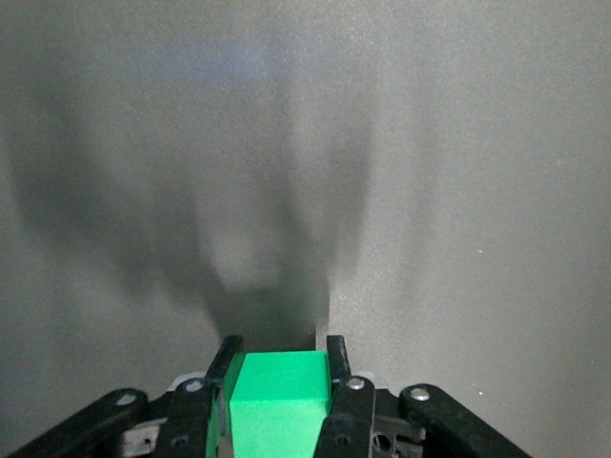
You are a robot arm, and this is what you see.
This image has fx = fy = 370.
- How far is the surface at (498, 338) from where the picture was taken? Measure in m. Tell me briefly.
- The estimated depth of the surface at (498, 338) from the camera is 0.190m.
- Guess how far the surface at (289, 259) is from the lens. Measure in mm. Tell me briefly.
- The z-distance from the camera to the surface at (289, 259) is 165mm.
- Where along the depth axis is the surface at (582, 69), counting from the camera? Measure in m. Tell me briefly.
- Along the camera's viewing axis, the surface at (582, 69) is 0.151m out.
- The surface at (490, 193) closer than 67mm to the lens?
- No.
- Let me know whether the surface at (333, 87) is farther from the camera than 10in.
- No.
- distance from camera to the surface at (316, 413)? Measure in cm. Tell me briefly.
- Seen from the camera, the surface at (316, 413) lies at a depth of 12.7cm.
